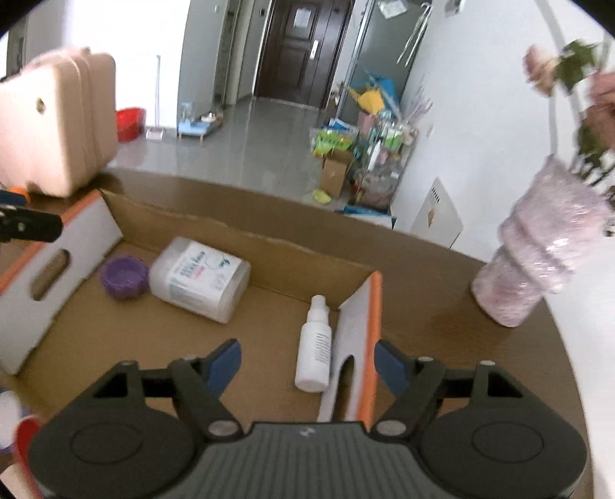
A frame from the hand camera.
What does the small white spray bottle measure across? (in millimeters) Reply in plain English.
Just about 28 millimeters.
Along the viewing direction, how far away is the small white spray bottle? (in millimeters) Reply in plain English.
Roughly 242 millimeters.
